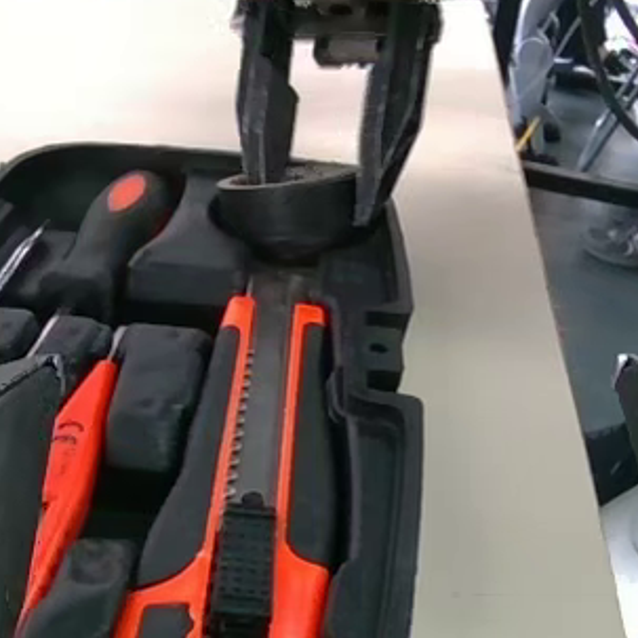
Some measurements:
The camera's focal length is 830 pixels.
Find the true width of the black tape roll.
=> 2.6 centimetres
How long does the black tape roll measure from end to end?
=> About 4.8 centimetres, I think.
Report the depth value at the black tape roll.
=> Roughly 26.3 centimetres from the viewpoint.
